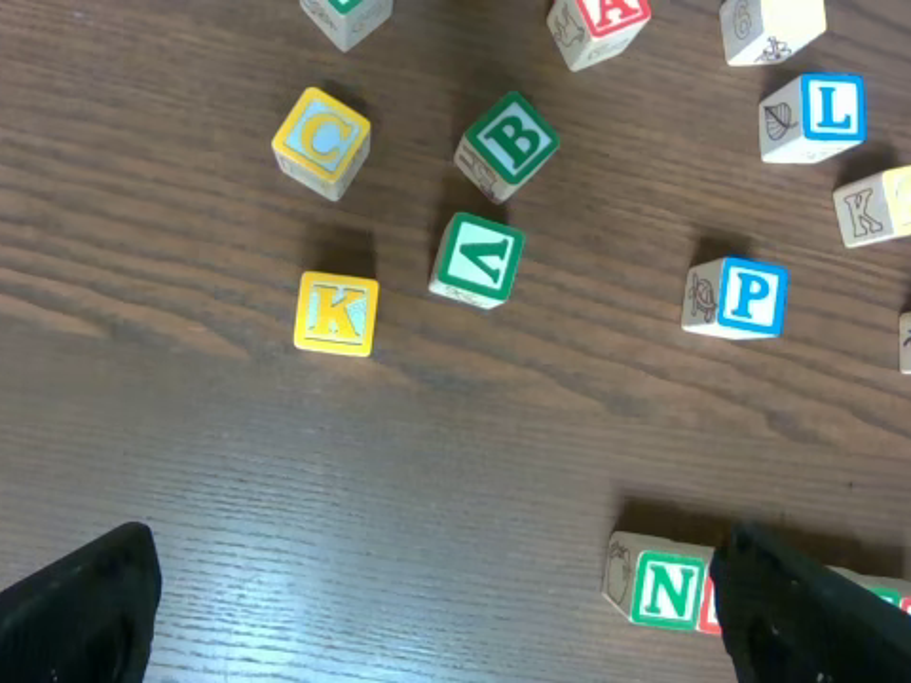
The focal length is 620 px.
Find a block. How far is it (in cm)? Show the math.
Location: (319, 143)
Edges: (287, 121), (359, 167)
Size in pixels = √((359 − 287)² + (167 − 121)²) = 85 px
Actual size ≈ 3.3 cm
Depth = focal length × actual size / size in pixels = 620 × 3.3 / 85 = 24.1 cm
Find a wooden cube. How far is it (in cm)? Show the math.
Location: (509, 143)
Edges: (472, 181), (537, 115)
Size in pixels = √((537 − 472)² + (181 − 115)²) = 93 px
Actual size ≈ 3.8 cm
Depth = focal length × actual size / size in pixels = 620 × 3.8 / 93 = 25.3 cm
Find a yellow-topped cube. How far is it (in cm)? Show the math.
Location: (336, 306)
Edges: (298, 309), (374, 319)
Size in pixels = √((374 − 298)² + (319 − 309)²) = 77 px
Actual size ≈ 2.9 cm
Depth = focal length × actual size / size in pixels = 620 × 2.9 / 77 = 23.4 cm
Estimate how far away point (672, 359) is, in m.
0.287
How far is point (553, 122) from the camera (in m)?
0.285
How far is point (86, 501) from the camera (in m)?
0.256
